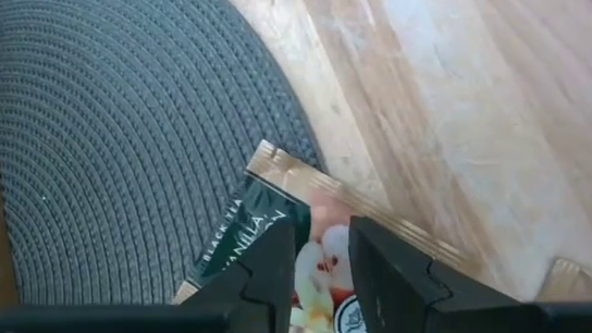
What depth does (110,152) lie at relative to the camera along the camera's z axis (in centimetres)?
14.9

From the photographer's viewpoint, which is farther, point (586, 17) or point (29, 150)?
point (29, 150)

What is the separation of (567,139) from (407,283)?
2.63 inches

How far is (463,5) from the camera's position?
10.7 cm

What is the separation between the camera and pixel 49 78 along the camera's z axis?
0.164 metres

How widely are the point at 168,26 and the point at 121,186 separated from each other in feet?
0.227

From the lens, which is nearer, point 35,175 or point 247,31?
point 247,31

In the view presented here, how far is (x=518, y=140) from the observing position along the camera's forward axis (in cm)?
10.0

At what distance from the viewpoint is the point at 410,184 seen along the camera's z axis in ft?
0.357

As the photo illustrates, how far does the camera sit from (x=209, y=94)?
13.3 cm

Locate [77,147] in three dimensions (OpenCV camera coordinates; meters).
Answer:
(-0.098, -0.009, 0.155)

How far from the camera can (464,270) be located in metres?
0.103

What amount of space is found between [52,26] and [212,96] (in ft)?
0.331

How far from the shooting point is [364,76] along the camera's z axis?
116 mm

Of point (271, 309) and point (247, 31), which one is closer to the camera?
point (271, 309)

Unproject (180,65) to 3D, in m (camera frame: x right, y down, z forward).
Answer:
(-0.047, -0.040, 0.140)

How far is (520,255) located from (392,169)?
42 millimetres
